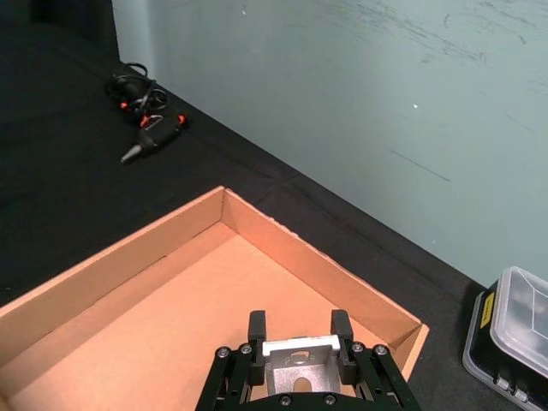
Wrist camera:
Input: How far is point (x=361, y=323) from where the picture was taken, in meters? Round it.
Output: 0.27
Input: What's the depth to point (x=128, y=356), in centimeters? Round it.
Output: 22
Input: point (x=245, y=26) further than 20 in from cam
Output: Yes.
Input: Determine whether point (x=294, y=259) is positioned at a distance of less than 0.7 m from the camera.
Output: Yes.
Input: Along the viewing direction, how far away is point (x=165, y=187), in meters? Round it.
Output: 0.35
